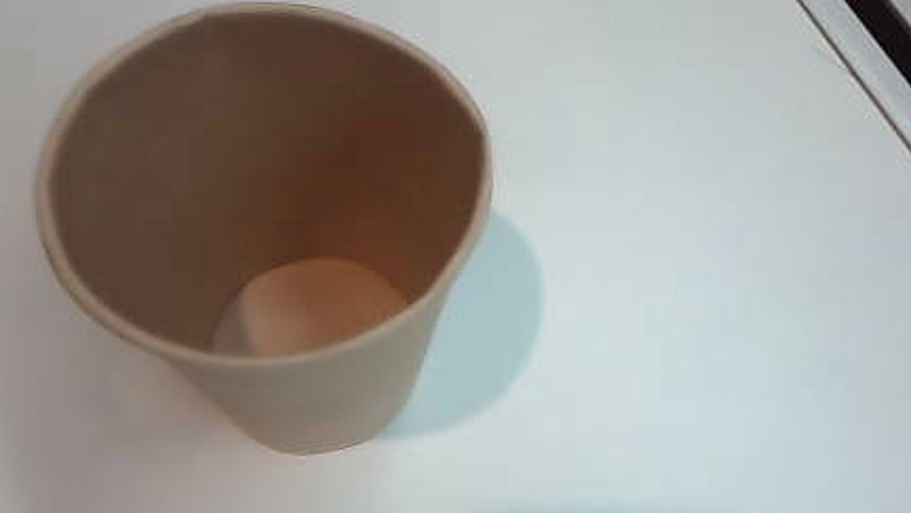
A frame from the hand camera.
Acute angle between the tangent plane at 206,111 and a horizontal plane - 82°
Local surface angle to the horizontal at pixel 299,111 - 84°
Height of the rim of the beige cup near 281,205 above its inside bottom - 3 inches
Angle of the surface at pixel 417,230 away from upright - 4°
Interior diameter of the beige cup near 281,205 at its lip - 3 inches
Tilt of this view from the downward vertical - 27°
